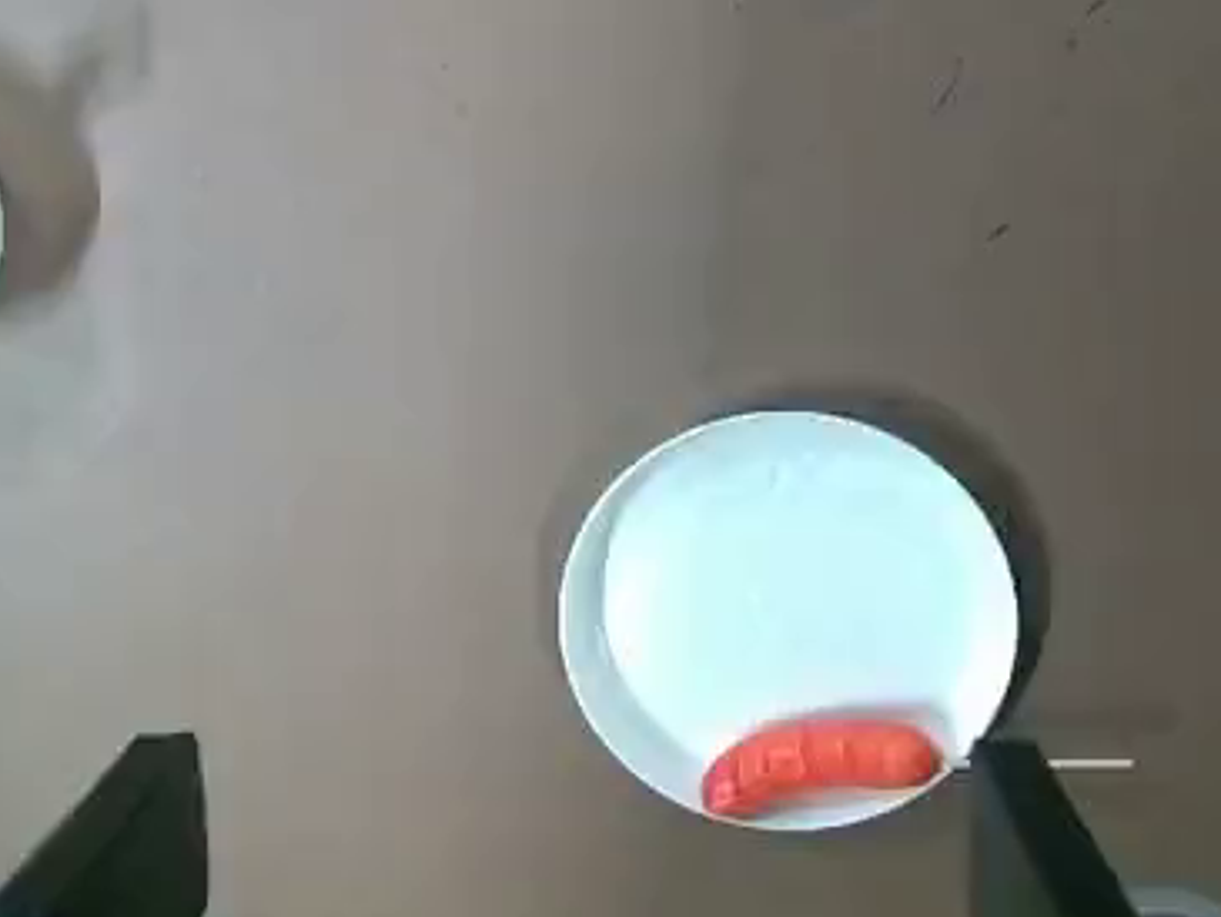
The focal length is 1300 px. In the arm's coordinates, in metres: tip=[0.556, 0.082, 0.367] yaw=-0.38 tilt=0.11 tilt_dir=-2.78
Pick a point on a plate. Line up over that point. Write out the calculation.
Plate: pixel (787, 580)
Spot straight below the gripper: (725, 258)
Offset right in the image: about 0.026 m
Offset up in the image: about -0.133 m
Image right, in the arm's axes = (cos(yaw), sin(yaw)) = (cos(-0.38), sin(-0.38)) = (0.929, -0.371)
Image up, in the arm's axes = (-sin(yaw), cos(yaw)) = (0.371, 0.929)
Move = offset right * image right + offset up * image up = 0.026 * (0.929, -0.371) + (-0.133) * (0.371, 0.929) = (-0.025, -0.133) m
Goal = tip + move = (0.556, 0.082) + (-0.025, -0.133) = (0.531, -0.051) m
Distance to move = sqrt((-0.025)^2 + (-0.133)^2) = 0.135 m
Lined up already (within 0.02 m)? 0.135 >= 0.02, so no
